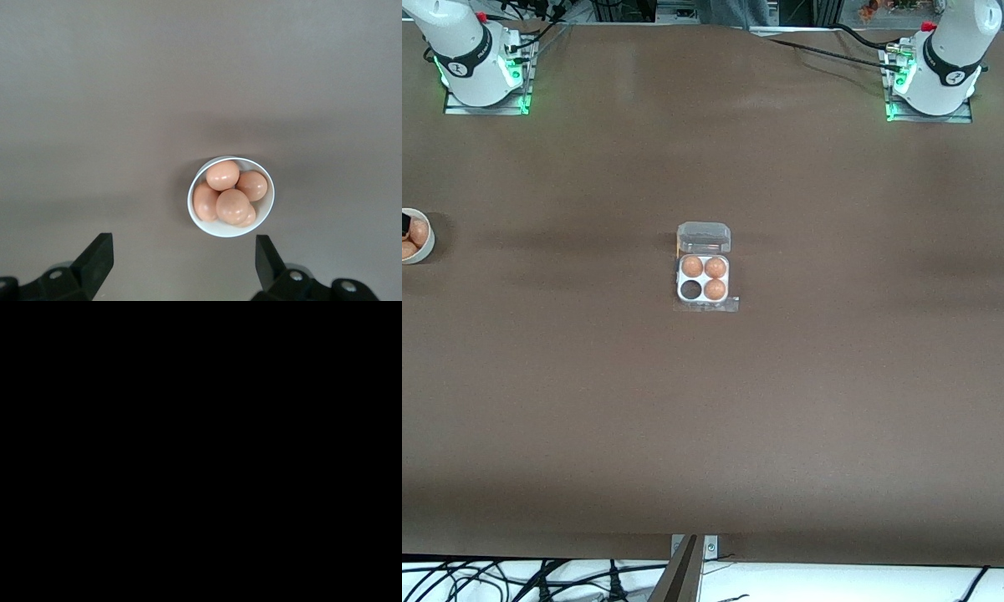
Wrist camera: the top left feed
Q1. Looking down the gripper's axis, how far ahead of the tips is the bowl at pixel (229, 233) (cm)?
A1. ~17.3 cm

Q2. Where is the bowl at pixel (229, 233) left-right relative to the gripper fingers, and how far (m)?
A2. 0.051 m right

